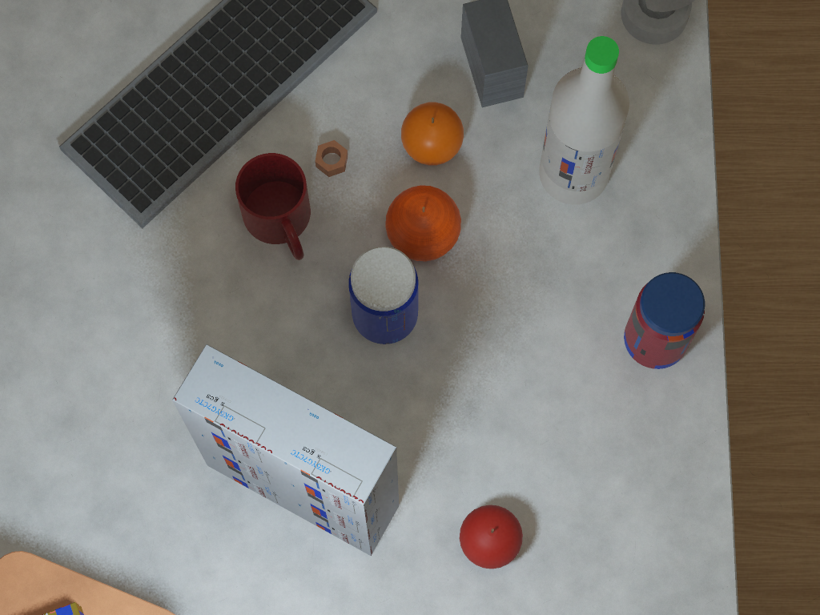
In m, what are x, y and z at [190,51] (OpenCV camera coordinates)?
(-0.241, -0.281, 1.925)

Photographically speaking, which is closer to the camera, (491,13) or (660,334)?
(660,334)

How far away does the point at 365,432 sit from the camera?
60.28 inches

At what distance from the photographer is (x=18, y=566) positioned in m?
1.648

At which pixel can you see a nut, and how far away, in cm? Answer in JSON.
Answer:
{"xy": [327, 150], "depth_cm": 189.8}

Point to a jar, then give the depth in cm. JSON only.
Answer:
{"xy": [383, 295], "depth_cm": 172.5}

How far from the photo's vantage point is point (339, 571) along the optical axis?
177.3cm

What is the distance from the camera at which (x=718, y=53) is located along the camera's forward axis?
2888 millimetres

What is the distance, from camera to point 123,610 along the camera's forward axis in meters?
1.635

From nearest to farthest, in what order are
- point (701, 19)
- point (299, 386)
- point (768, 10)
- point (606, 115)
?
point (606, 115) < point (299, 386) < point (701, 19) < point (768, 10)

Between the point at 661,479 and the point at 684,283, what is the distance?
0.214 meters

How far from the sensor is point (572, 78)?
1.690 m

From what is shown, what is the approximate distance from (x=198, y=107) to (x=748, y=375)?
116.1 centimetres

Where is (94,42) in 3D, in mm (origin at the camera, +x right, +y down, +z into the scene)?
(-350, -295, 1947)

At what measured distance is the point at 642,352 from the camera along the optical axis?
70.61 inches

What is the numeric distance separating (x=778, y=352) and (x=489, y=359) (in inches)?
40.33

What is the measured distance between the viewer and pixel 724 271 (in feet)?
9.108

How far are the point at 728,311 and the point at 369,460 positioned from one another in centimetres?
135.0

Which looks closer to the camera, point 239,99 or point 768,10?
point 239,99
